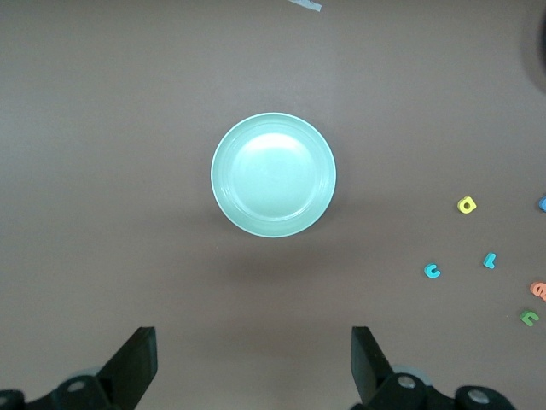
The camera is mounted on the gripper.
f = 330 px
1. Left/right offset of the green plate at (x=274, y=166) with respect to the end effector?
right: 0.7 cm
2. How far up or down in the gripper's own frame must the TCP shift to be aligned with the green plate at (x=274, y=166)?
up: 9.8 cm
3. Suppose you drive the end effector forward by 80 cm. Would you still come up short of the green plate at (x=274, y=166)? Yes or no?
no
